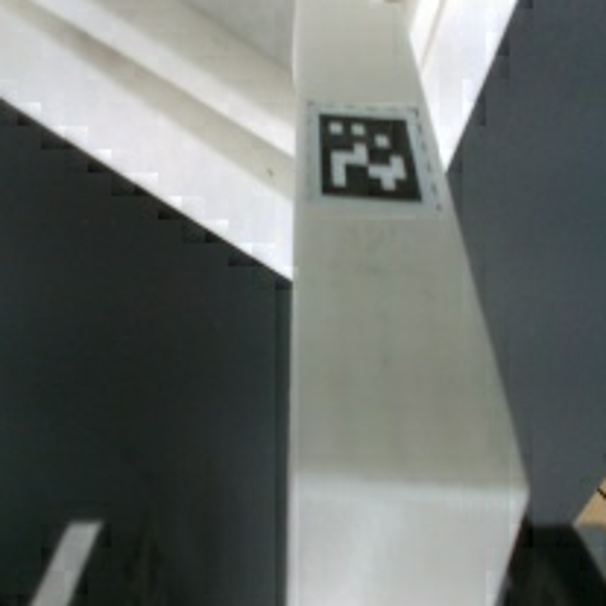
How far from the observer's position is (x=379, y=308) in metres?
0.074

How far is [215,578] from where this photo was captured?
313 mm

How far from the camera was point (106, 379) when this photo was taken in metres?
0.247

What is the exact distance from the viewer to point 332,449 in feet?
0.198

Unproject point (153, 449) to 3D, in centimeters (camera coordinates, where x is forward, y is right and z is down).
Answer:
(26.7, -8.6, 4.8)

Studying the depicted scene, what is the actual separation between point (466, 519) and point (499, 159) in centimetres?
16.1

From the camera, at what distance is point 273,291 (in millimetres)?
225

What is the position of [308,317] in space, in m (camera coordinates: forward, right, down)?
(0.072, 0.001, 0.001)

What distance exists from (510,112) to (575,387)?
0.106 metres

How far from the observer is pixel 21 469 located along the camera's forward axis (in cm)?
27.5

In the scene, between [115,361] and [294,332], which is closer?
[294,332]

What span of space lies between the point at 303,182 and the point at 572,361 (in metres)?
0.206

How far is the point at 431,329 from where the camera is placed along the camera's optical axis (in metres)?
0.072

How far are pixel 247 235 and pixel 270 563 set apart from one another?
17.0 centimetres

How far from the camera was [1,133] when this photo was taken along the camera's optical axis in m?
0.196

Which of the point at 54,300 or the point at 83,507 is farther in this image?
the point at 83,507

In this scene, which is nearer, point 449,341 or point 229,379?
point 449,341

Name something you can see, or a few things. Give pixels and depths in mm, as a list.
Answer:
- leg (382, 367): 68 mm
- tabletop (133, 89): 161 mm
